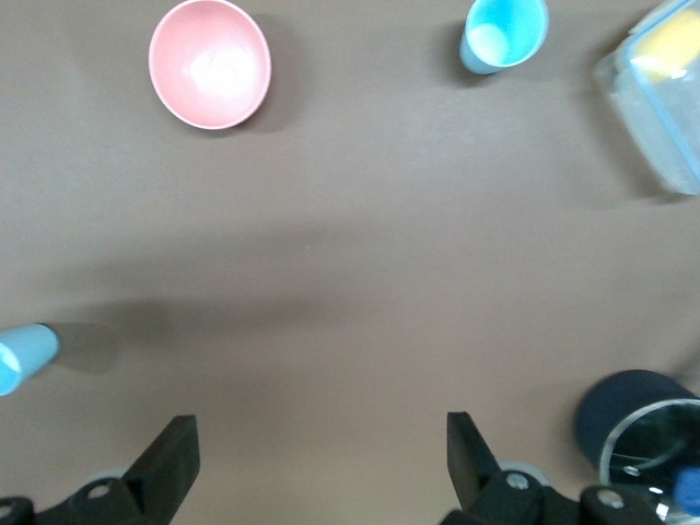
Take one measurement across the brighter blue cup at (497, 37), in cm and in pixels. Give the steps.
Actual span ≈ 8.0 cm
Opposite edges: (462, 37), (545, 37)
Span in pixels = 545 - 462 = 83 px
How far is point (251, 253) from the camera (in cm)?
55.1
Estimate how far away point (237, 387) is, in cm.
59.6
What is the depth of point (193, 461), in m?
0.145
